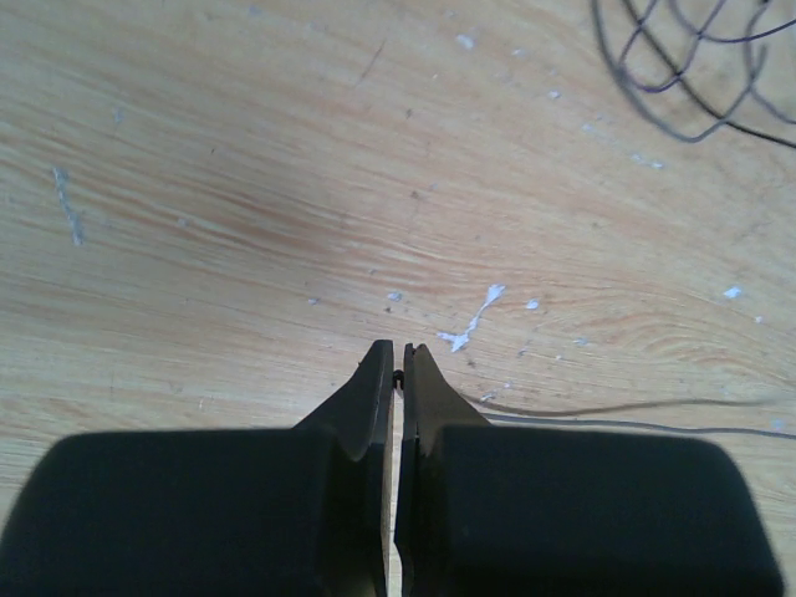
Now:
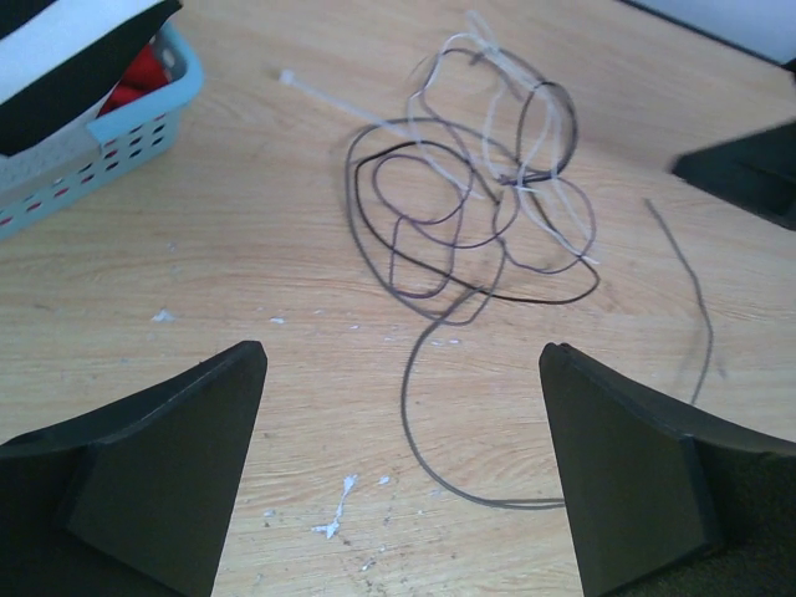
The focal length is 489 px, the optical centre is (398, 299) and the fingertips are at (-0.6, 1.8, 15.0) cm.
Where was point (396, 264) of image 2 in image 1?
[635, 42]
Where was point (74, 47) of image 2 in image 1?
out of view
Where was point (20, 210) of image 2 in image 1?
out of view
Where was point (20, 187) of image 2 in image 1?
out of view
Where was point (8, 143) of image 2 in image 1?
out of view
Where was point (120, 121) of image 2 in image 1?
out of view
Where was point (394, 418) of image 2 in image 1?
[564, 233]
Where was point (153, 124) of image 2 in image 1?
out of view
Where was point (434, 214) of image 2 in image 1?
out of view
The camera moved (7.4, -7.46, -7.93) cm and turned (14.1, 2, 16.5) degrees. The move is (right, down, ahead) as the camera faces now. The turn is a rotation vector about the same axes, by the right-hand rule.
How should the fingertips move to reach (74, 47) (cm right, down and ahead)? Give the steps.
Same point in image 1: out of view, so can't triangulate
Depth by eye: about 21.1 cm
Right of the camera: about -14.2 cm
Down from the camera: about -11.0 cm
Offset = (right, down, depth) - fingertips = (-14.2, -11.0, 21.1) - (-0.6, 1.8, 15.0) = (-13.6, -12.8, 6.1) cm
Would the fingertips close on that exact spot? no
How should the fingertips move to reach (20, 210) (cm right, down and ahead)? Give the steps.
Same point in image 1: out of view, so can't triangulate
Depth by eye: about 24.2 cm
Right of the camera: about -19.0 cm
Down from the camera: about -4.5 cm
Offset = (right, down, depth) - fingertips = (-19.0, -4.5, 24.2) - (-0.6, 1.8, 15.0) = (-18.4, -6.3, 9.2) cm
Would the fingertips close on that exact spot? no
